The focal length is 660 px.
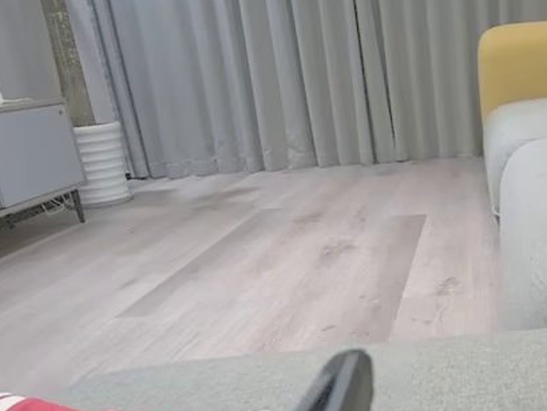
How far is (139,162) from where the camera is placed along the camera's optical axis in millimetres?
4263

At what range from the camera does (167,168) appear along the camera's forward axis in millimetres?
4222

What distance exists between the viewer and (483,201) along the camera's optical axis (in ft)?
8.34

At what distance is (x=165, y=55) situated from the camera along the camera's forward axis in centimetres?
409.9

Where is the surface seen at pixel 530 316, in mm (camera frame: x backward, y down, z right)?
(-653, 113, 264)

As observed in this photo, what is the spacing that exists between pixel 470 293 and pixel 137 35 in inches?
118.07

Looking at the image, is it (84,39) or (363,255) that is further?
(84,39)

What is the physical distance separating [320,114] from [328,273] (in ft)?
6.94

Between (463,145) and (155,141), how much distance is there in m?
1.74

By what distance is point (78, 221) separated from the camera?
10.485ft

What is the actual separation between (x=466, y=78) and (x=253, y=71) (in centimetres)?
117.0

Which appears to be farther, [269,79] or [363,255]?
[269,79]

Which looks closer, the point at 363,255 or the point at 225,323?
the point at 225,323

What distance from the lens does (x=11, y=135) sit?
2827 millimetres

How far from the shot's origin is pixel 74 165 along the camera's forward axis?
10.301 feet

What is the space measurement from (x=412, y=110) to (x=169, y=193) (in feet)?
4.45

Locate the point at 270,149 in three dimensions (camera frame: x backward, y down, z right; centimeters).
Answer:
(-404.9, -31.5, 0.2)

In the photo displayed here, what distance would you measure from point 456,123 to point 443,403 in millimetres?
3540

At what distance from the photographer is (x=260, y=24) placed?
3.93m

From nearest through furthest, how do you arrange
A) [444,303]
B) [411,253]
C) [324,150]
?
1. [444,303]
2. [411,253]
3. [324,150]

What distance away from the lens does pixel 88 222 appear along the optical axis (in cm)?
316.7

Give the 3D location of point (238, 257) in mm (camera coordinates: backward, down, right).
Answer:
(-2250, 170, -105)

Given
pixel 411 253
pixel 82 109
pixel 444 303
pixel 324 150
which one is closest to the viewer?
pixel 444 303
